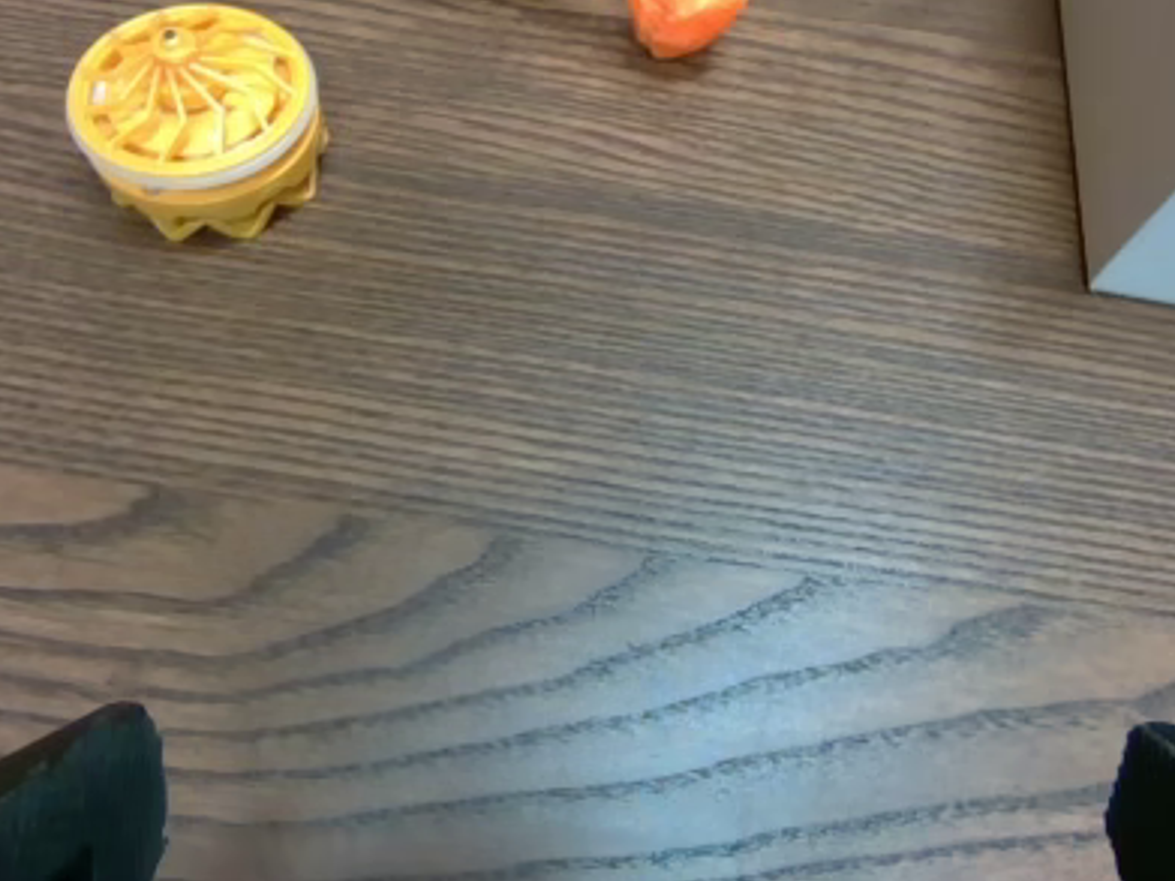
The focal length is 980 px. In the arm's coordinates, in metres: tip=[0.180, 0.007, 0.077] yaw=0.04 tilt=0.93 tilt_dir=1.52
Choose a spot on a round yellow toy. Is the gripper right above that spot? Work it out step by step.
Round yellow toy: at (196, 121)
Going straight down, the gripper lands at: (576, 820)
Offset right in the image ~ -0.086 m
Offset up in the image ~ 0.131 m
Image right, in the arm's axes = (cos(yaw), sin(yaw)) = (cos(0.04), sin(0.04)) = (0.999, 0.040)
Image up, in the arm's axes = (-sin(yaw), cos(yaw)) = (-0.040, 0.999)
Move = offset right * image right + offset up * image up = -0.086 * (0.999, 0.040) + 0.131 * (-0.040, 0.999) = (-0.091, 0.127) m
New position = tip + move = (0.180, 0.007) + (-0.091, 0.127) = (0.089, 0.134) m
Length of the move = sqrt((-0.091)**2 + 0.127**2) = 0.156 m
Lined up (within 0.02 m)? 0.156 >= 0.02, so no
